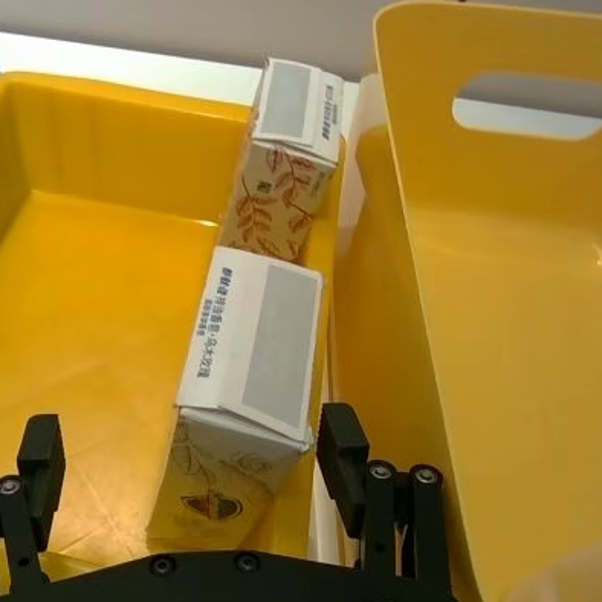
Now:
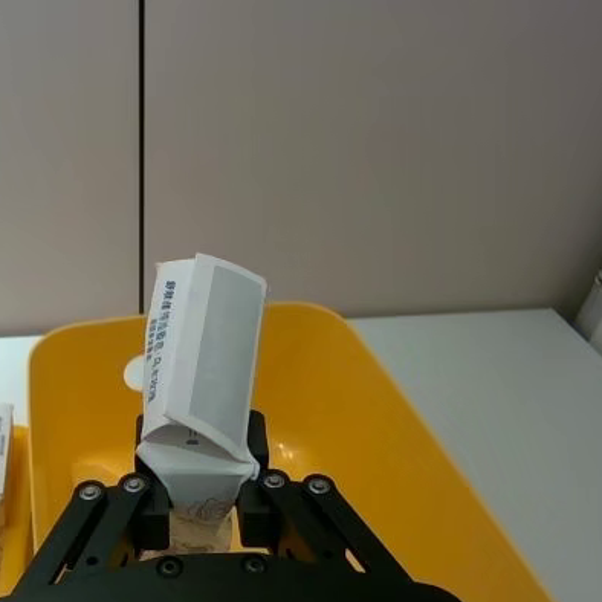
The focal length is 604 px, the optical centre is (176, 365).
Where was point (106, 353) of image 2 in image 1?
[451, 57]
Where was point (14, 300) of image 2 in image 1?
[292, 21]
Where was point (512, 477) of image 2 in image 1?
out of view
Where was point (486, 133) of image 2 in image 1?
out of view
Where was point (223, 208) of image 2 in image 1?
out of view
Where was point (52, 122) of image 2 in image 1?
out of view
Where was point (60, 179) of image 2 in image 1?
out of view
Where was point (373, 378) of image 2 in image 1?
out of view
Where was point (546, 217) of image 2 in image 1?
out of view
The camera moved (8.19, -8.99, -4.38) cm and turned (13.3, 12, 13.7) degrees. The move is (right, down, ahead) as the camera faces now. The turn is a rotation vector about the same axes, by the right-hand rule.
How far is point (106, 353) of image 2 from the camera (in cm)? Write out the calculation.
Same point in image 1: (451, 57)
Lens distortion: small
Corrected for the turn = (451, 57) rotated by (-13.3, -12, -13.7) degrees = (241, 195)
Shift in y = 195 - 353 = -158 px
Pixels from centre = 195 - 365 = -170 px
Depth = (focal length · move down - pixels from centre · move ahead) / shift = (604 · (-8.99) - (-170) · (-4.38)) / (-158) = (-5429.96 - 744.6) / (-158) = -6174.56 / (-158) = 39.1 cm
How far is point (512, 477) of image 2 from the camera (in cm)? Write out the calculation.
Same point in image 1: out of view, so can't triangulate
Estimated depth ≈ 44.2 cm
